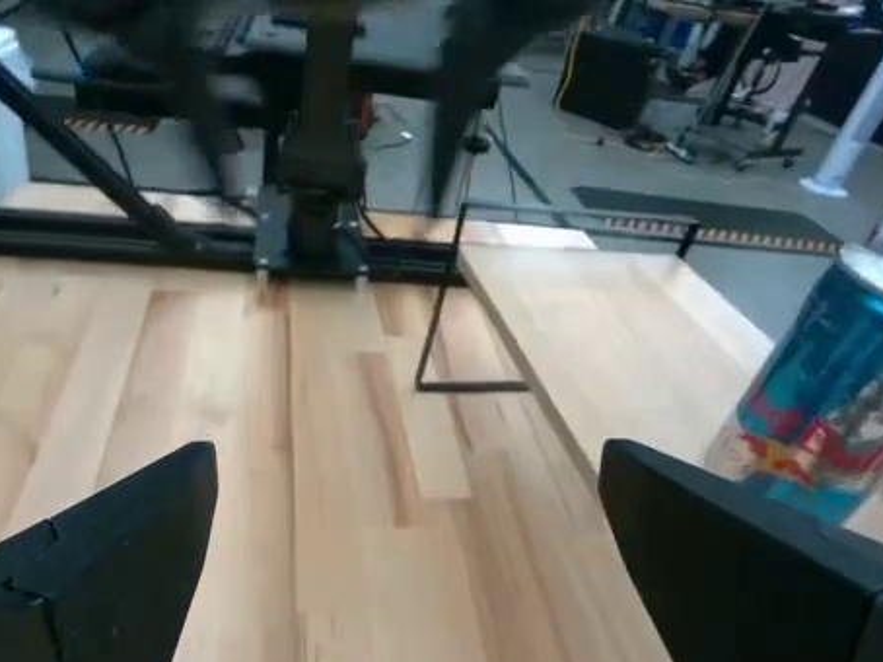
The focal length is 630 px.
lateral offset of the placed can at pixel 874,367 from the gripper fingers? -> That's 6.1 inches to the right.
Give the along-axis distance from the fingertip plane to the placed can at pixel 874,367. -> Roughly 3.5 inches ahead of the tips.
